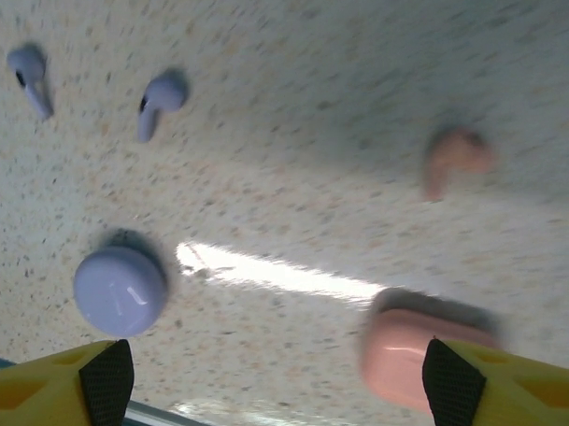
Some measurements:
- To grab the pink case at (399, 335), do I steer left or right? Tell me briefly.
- Should be right.
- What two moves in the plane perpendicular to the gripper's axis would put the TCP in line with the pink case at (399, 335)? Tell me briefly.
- It's 55 mm to the right and 44 mm down.
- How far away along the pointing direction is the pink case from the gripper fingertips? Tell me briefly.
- Roughly 55 mm.
